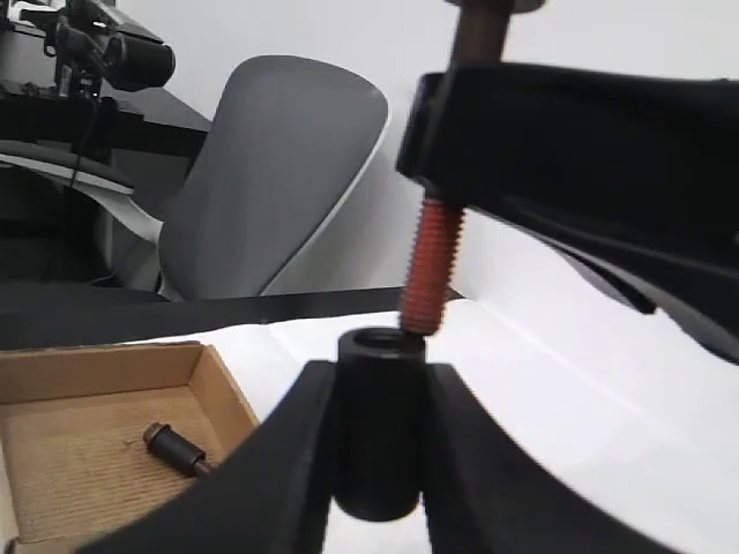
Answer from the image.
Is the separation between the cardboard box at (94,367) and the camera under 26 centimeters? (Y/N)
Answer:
N
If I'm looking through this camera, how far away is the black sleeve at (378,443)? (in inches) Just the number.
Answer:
4.0
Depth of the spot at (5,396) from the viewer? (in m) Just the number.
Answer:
0.384
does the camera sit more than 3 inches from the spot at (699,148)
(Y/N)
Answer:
Y
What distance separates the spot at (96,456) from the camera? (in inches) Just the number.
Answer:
14.7
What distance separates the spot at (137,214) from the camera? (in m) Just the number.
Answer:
1.167
